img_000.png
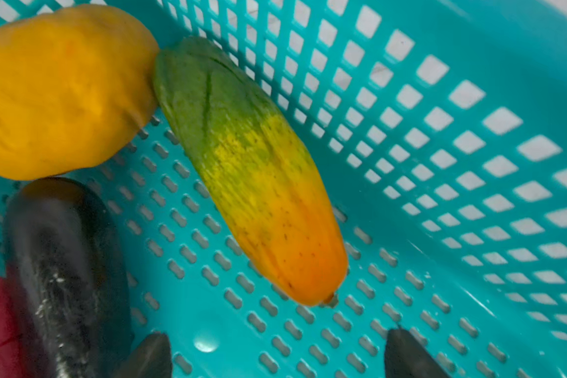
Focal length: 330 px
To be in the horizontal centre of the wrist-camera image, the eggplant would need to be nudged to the right.
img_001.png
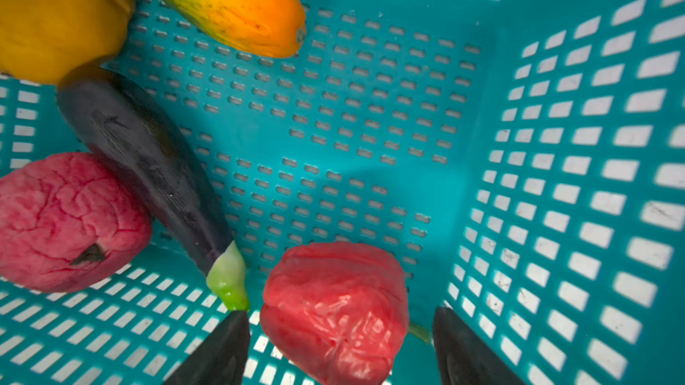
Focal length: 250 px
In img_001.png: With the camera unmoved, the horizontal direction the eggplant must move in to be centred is right.
